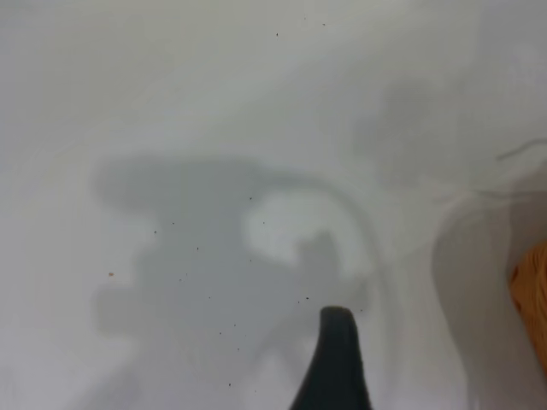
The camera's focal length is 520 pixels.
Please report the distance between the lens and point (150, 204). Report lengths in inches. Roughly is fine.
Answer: 12
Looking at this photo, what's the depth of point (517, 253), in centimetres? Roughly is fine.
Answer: 34
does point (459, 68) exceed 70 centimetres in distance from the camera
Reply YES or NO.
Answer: NO
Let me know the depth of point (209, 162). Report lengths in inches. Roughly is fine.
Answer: 12
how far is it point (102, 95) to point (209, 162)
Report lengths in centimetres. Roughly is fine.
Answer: 7
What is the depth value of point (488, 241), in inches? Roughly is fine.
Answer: 13
